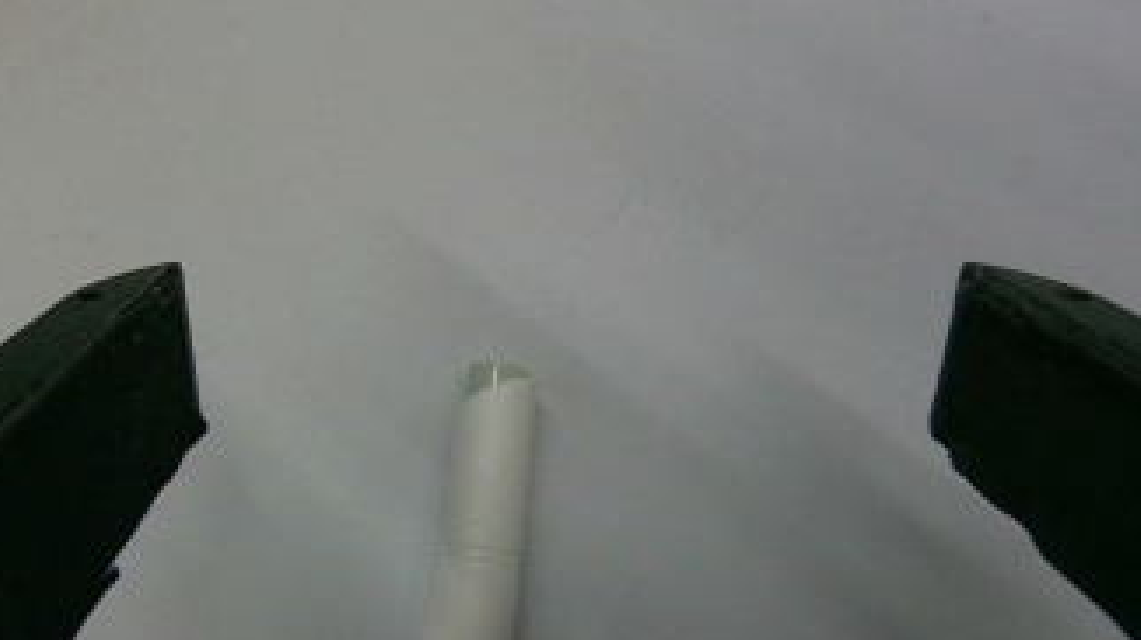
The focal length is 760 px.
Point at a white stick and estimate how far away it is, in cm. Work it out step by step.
Location: (481, 554)
Edge pixels: (447, 505), (523, 517)
Size in pixels = sqrt((523 - 447)**2 + (517 - 505)**2) = 77 px
Physical size ~ 1.2 cm
Distance = focal length * physical size / size in pixels = 760 * 1.2 / 77 = 11.8 cm
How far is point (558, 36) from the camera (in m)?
0.164
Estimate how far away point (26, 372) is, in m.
0.066
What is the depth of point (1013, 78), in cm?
14.4
